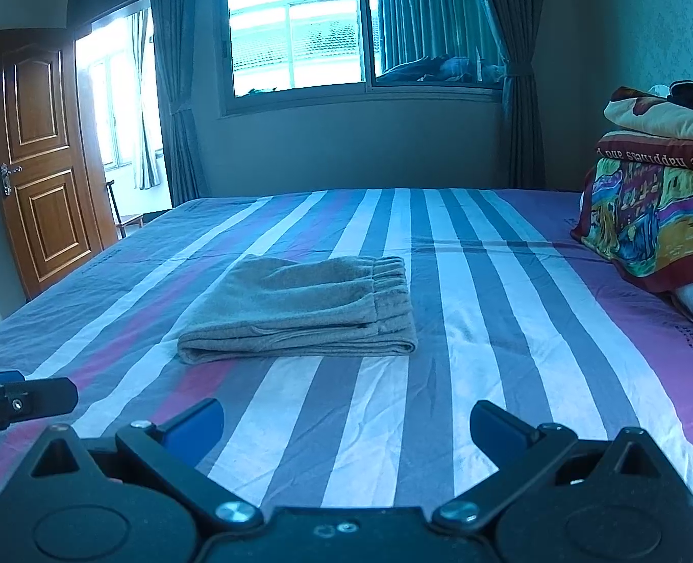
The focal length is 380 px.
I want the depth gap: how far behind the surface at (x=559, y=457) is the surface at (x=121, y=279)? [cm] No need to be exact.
71 cm
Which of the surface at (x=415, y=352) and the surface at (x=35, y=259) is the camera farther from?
the surface at (x=35, y=259)
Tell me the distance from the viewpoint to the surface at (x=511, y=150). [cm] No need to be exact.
188 cm
